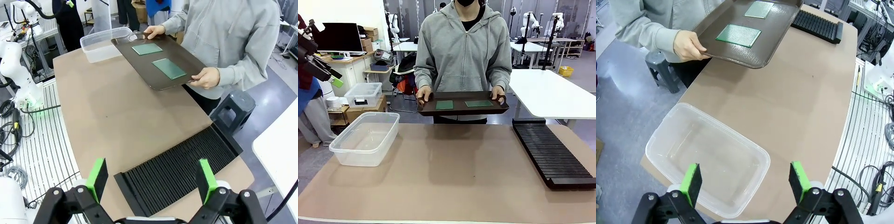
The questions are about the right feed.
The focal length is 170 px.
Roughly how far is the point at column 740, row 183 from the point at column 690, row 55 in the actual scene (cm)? ~40 cm.
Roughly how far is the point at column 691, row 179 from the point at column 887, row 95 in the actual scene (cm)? ~104 cm.
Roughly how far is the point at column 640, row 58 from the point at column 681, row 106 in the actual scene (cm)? ~197 cm.
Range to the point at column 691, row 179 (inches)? ~5 in.
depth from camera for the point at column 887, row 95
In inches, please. ~28 in.
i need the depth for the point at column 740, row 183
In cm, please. ~48 cm.
